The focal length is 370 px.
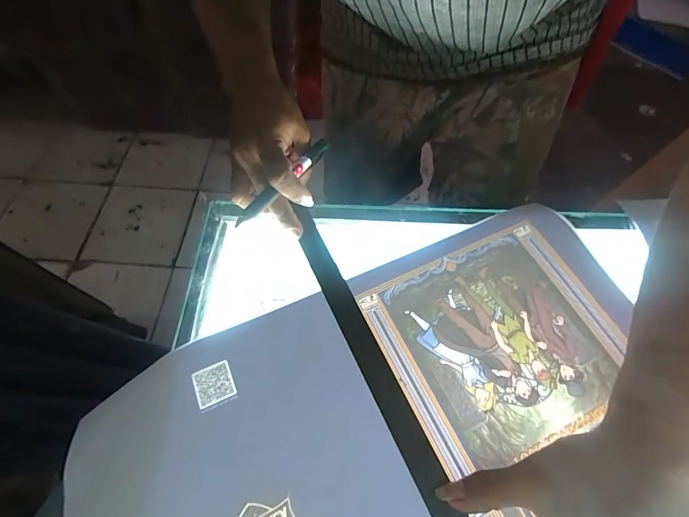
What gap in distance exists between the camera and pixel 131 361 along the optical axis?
3.389 feet

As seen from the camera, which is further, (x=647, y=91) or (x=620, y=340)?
(x=647, y=91)

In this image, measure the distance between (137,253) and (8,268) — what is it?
383 mm

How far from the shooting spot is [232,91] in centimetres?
35.5

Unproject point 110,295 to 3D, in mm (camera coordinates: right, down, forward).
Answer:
(-679, 108, 1065)

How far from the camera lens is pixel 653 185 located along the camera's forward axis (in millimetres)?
783

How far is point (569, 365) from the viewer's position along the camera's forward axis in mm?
297

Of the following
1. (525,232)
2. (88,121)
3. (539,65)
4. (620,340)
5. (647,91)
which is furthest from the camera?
(647,91)

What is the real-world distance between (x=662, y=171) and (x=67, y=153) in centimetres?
171.3

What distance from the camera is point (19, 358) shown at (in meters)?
0.769

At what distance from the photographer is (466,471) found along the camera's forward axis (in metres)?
0.259

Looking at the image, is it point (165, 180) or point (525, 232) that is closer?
point (525, 232)

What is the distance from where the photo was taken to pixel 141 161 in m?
1.316

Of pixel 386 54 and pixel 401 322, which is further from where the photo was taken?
pixel 386 54

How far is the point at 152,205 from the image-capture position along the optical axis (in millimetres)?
1224

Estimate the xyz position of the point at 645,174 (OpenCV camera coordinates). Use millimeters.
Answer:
(659, -184, 804)

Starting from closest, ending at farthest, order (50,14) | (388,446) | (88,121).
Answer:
(388,446)
(50,14)
(88,121)

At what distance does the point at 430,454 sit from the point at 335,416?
75 mm

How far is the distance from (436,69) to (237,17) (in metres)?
0.235

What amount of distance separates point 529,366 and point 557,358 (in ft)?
0.081

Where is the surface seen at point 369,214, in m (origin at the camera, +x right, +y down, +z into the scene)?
(0.025, -0.045, 0.376)

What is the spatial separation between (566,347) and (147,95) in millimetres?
1404

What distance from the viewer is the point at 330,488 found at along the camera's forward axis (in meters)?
0.257
